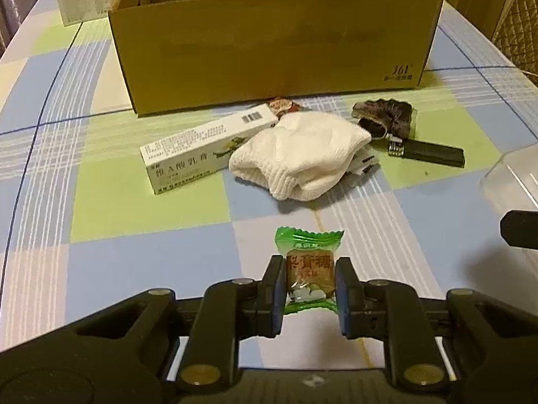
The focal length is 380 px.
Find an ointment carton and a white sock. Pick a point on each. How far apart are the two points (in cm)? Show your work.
Ointment carton: at (201, 150), depth ≈ 32.1 cm
White sock: at (303, 160), depth ≈ 30.0 cm
Gap in the image plane ≈ 9.0 cm
Depth gap = 32.1 − 30.0 = 2.1 cm
Total distance = √(gap in the image plane² + depth gap²) = √(9.0² + 2.1²) = 9.2 cm
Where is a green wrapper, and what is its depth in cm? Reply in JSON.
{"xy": [311, 262], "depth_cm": 15.0}
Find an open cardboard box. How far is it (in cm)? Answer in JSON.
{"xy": [272, 52], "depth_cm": 37.2}
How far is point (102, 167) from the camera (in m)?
0.342
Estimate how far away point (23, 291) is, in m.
0.244
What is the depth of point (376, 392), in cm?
5.7
